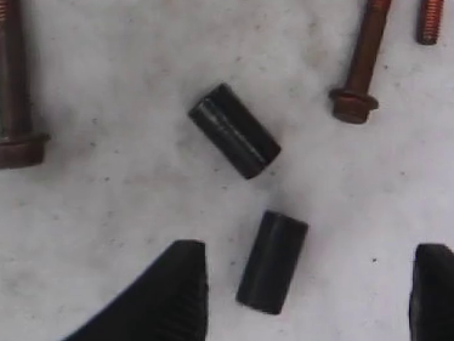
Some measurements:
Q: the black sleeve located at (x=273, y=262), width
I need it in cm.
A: 1.7
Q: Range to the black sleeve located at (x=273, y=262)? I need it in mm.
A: 214
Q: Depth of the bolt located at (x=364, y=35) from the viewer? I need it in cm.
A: 23.9
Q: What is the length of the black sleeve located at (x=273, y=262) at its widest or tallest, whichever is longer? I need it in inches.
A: 1.4
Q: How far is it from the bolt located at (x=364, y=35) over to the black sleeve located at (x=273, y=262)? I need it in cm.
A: 9.5
